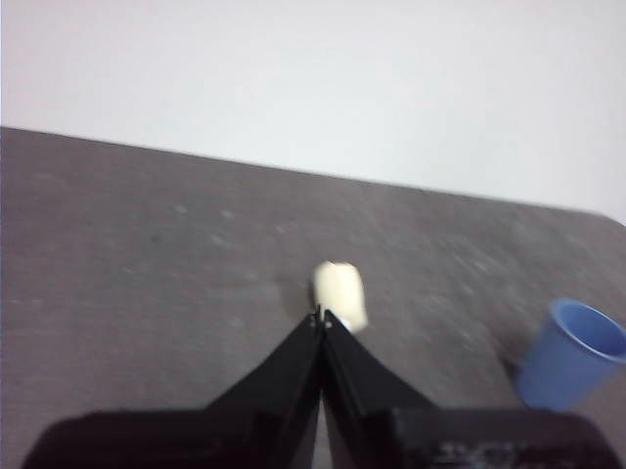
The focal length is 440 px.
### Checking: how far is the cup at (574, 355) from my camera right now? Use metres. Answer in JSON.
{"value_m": 0.417}

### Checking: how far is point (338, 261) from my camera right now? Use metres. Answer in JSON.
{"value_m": 0.619}

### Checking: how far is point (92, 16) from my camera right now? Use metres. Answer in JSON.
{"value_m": 0.615}

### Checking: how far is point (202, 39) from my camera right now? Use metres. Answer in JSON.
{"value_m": 0.662}

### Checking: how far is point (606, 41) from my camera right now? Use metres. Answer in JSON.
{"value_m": 0.802}

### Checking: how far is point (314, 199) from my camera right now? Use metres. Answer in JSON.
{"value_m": 0.761}

